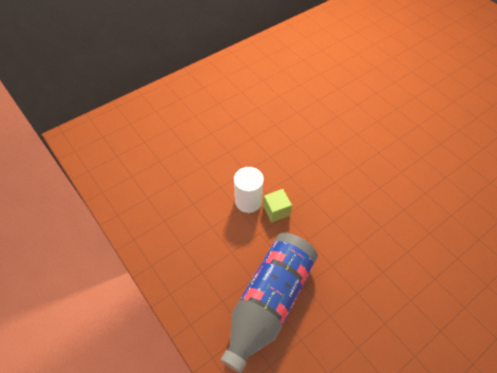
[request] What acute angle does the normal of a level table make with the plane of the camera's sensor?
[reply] 56 degrees
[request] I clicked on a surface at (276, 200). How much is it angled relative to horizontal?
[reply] 0 degrees
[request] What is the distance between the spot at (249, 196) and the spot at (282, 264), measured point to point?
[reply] 13cm
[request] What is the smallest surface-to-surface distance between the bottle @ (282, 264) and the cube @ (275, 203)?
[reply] 4cm
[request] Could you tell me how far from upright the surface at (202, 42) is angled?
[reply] 0 degrees
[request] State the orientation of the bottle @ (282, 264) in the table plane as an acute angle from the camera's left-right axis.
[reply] 60 degrees
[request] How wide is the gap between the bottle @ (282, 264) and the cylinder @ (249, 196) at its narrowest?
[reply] 7cm
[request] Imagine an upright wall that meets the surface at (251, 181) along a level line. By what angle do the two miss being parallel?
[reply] 90 degrees
